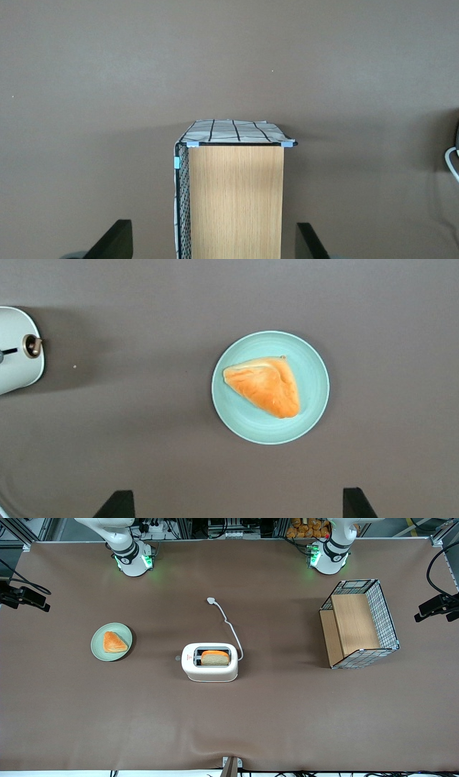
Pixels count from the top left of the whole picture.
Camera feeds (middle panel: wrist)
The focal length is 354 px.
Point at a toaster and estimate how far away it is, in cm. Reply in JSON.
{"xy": [3, 341], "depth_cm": 50.6}
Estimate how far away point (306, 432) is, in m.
0.64
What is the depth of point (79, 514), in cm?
67.0
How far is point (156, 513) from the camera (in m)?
0.67
